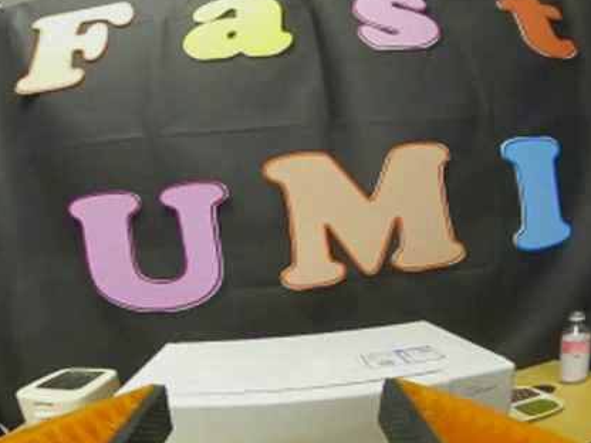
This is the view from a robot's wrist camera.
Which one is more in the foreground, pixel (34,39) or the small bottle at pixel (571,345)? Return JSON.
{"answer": "small bottle at pixel (571,345)"}
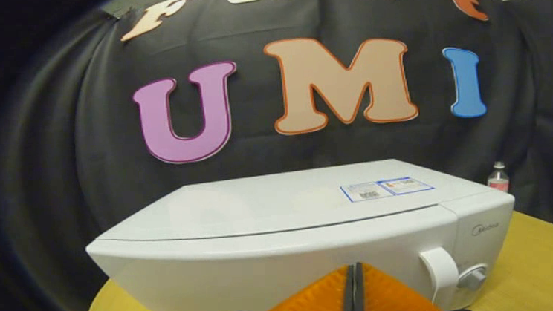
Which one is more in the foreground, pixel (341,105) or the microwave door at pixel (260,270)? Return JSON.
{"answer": "microwave door at pixel (260,270)"}
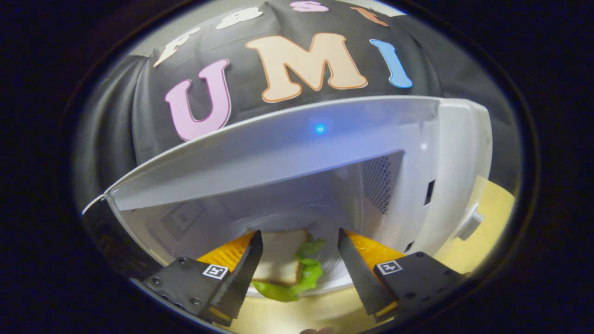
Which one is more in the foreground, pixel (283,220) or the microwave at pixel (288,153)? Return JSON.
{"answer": "microwave at pixel (288,153)"}
